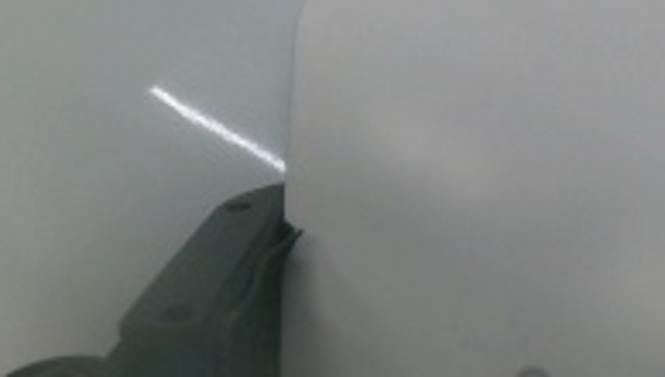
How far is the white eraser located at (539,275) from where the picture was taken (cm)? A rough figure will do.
8 cm
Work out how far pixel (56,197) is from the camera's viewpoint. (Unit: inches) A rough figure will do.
5 in
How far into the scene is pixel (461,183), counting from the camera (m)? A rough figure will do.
0.08 m
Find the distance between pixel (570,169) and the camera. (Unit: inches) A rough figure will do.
3 in
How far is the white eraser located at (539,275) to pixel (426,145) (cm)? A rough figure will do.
2 cm
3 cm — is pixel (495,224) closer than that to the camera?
no
